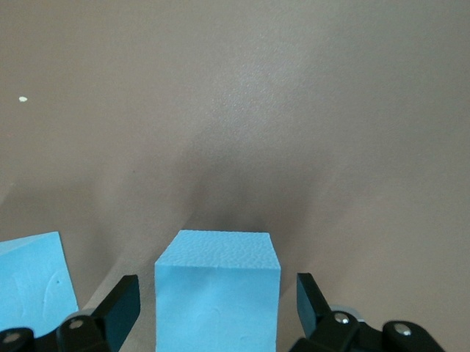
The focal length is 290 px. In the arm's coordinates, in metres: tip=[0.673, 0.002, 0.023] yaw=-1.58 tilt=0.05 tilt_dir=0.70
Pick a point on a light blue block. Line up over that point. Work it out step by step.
Light blue block: pixel (217, 286)
Spot straight below the gripper: (217, 280)
Offset right in the picture ≈ 0.003 m
Offset up in the picture ≈ 0.010 m, after correcting for the viewing angle (in raw pixels, the point is below the landing spot)
Picture right, in the arm's axes = (cos(yaw), sin(yaw)) = (cos(-1.58), sin(-1.58)) = (-0.009, -1.000)
Picture up, in the arm's axes = (-sin(yaw), cos(yaw)) = (1.000, -0.009)
Move = offset right * picture right + offset up * picture up = 0.003 * (-0.009, -1.000) + 0.010 * (1.000, -0.009) = (0.010, -0.003) m
Goal = tip + move = (0.673, 0.002) + (0.010, -0.003) = (0.683, -0.001) m
Distance to move = sqrt(0.010^2 + (-0.003)^2) = 0.010 m
Lined up to begin with (within 0.02 m)? 0.010 < 0.02, so yes
